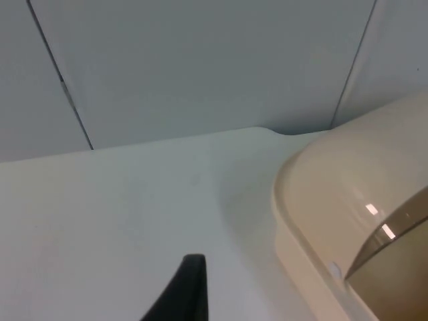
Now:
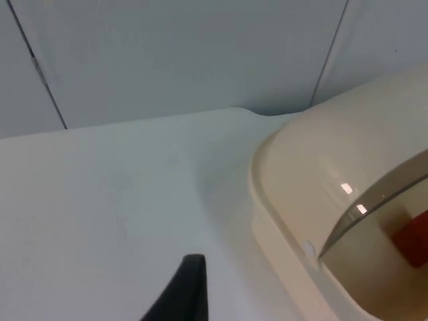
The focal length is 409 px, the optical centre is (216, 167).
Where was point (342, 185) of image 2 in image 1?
[367, 206]
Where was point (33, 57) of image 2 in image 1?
[62, 82]
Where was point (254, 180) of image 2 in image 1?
[277, 200]
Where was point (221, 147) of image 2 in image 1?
[242, 167]
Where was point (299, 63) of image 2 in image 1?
[321, 83]
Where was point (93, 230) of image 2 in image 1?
[117, 249]
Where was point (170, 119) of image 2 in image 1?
[192, 139]
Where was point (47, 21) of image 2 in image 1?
[77, 47]
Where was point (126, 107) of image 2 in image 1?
[150, 128]
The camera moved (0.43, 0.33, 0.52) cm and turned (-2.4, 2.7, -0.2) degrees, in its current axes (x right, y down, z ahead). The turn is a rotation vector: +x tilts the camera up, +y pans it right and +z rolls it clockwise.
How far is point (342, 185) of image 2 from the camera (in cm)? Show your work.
In image 1: (367, 206)
Lens distortion: small
Without the rotation = (367, 206) rotated by (2.4, -2.7, 0.2) degrees = (345, 189)
Disparity in y = 189 - 185 = 4 px, too small to triangulate
Depth ≈ 33.4 cm
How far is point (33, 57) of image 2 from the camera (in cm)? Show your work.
In image 1: (62, 82)
Lens distortion: small
Without the rotation = (62, 82) rotated by (2.4, -2.7, 0.2) degrees = (38, 62)
Disparity in x = 38 - 33 = 5 px, too small to triangulate
Depth ≈ 50.0 cm
